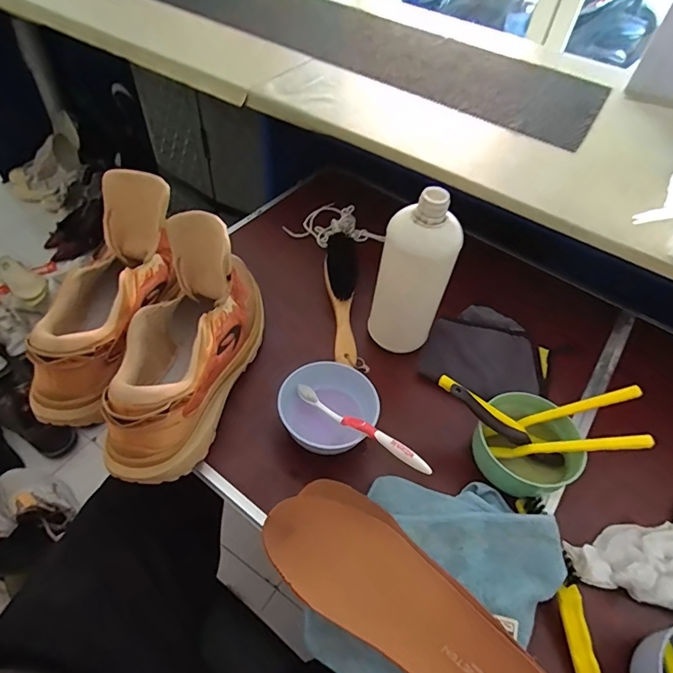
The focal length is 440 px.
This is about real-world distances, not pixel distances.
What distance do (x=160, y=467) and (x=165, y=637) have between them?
22.2 cm

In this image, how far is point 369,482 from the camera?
49.3cm

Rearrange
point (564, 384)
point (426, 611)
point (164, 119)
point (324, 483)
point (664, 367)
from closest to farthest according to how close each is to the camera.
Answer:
point (426, 611)
point (324, 483)
point (564, 384)
point (664, 367)
point (164, 119)

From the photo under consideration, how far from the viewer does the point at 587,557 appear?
1.434 feet

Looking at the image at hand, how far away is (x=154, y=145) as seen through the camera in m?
1.158

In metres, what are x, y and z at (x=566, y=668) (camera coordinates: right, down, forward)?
(0.206, 0.299, 0.397)

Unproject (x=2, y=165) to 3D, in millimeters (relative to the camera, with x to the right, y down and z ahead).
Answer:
(-1263, -647, 1668)

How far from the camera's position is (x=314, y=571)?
1.369 ft

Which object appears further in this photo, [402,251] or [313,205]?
[313,205]

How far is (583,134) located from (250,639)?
0.872 metres

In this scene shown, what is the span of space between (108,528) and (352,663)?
294 mm

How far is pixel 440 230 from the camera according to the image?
18.62 inches

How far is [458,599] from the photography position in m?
0.390

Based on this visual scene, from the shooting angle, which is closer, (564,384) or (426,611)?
(426,611)

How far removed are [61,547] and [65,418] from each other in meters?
0.160

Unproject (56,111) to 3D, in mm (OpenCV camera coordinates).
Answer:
(-946, -758, 1489)

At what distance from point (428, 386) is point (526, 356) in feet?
0.443

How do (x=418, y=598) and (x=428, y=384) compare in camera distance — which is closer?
(x=418, y=598)

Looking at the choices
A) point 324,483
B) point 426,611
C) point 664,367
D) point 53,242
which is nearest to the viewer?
point 426,611

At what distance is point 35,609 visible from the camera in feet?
1.424

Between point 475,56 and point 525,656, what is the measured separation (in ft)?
3.283

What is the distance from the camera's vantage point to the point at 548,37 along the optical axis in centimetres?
155.9

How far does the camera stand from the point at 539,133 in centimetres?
70.4
